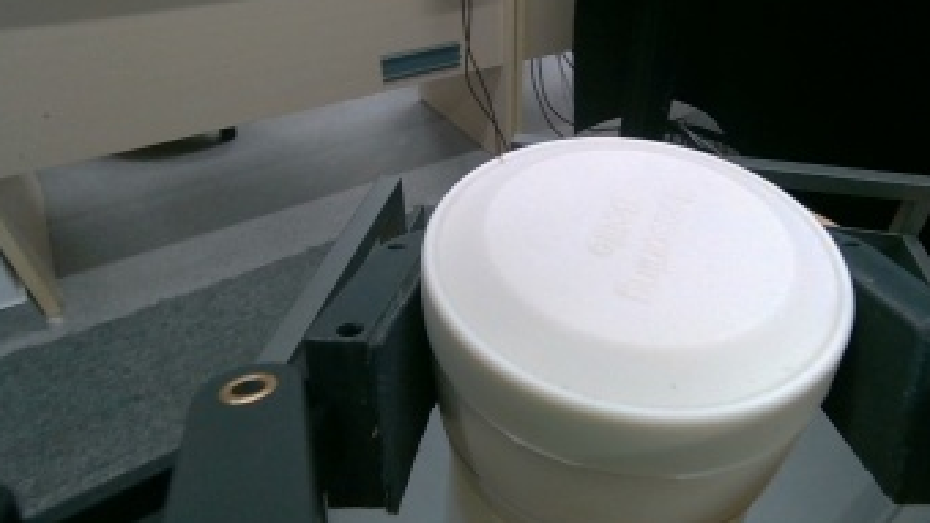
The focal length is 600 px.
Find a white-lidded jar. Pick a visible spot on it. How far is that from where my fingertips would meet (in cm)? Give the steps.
Where the fingertips would meet: at (606, 273), depth ≈ 11.4 cm
White-lidded jar: at (638, 291), depth ≈ 7.1 cm
Ahead = object depth - fingertip depth = 7.1 - 11.4 = -4.3 cm
Right of the fingertips ≈ 0.0 cm
Down from the fingertips ≈ -0.1 cm
Total distance = √(ahead² + right² + down²) = √((-4.3)² + 0.0² + (-0.1)²) = 4.3 cm
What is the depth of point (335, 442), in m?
0.071
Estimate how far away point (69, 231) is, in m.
1.600
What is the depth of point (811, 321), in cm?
7.0
